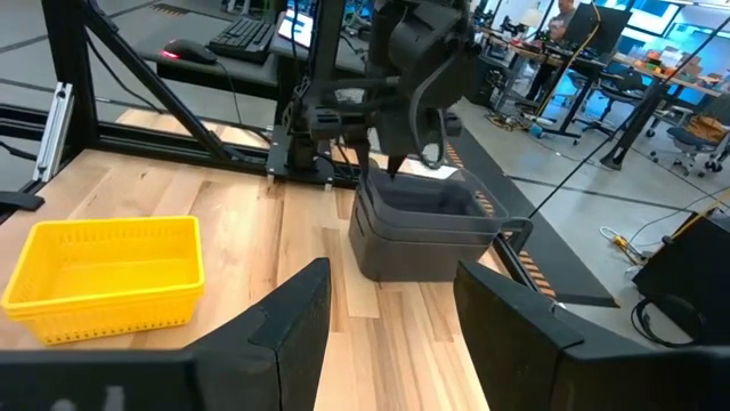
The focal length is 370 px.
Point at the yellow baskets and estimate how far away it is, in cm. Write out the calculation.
Pixel: (108, 274)
Edge pixels: (97, 220), (105, 336)
Apparent size = √((105 − 97)² + (336 − 220)²) = 116 px
Physical size ≈ 12.4 cm
Depth = focal length × physical size / apparent size = 370 × 12.4 / 116 = 39.6 cm
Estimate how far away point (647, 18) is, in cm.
434.8
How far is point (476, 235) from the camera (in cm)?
51.3
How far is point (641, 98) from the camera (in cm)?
423.5
